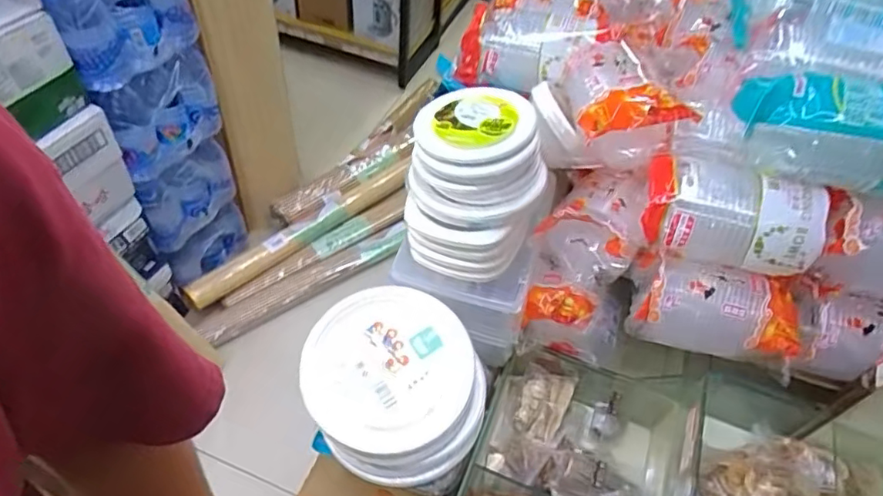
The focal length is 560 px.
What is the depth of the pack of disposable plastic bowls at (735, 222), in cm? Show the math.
Endpoints: (646, 196), (826, 233)
Physical size ≈ 21.8 cm
Size in the image = √((826 − 646)² + (233 − 196)²) = 184 px
Distance = focal length × physical size ÷ size in the image = 560 × 21.8 ÷ 184 = 66.3 cm
